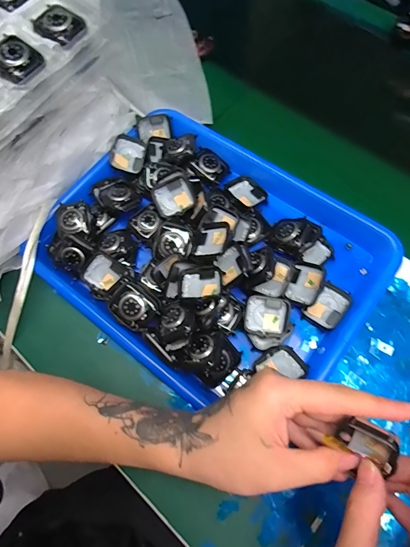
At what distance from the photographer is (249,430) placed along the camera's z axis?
0.717ft

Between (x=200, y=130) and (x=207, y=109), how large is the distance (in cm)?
2.4

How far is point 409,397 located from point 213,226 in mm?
245

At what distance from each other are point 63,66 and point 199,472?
0.35 meters

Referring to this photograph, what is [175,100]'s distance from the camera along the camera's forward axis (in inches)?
16.67

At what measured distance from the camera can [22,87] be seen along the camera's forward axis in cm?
29.5

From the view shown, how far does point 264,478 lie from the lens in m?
0.21

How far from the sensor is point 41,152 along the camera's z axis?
345 mm

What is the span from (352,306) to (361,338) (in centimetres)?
3.4

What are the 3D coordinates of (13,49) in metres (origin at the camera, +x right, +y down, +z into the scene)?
(-0.166, -0.194, 0.297)

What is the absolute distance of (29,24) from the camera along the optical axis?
0.31m

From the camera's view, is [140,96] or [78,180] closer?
[78,180]

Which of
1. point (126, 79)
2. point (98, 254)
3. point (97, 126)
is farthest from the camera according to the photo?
point (126, 79)

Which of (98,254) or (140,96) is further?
(140,96)

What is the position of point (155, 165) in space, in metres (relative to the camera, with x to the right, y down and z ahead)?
(-0.056, -0.122, 0.387)

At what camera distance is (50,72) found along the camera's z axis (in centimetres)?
30.0

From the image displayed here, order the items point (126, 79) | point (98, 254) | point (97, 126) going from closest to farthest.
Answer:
point (98, 254), point (97, 126), point (126, 79)

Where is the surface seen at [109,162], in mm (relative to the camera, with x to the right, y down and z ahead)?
(-110, -128, 397)

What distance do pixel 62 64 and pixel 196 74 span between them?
0.483ft

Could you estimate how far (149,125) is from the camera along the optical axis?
1.359ft

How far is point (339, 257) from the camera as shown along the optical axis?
35.9cm

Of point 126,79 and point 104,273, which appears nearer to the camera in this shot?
point 104,273

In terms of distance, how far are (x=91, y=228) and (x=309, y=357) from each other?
10.26 inches
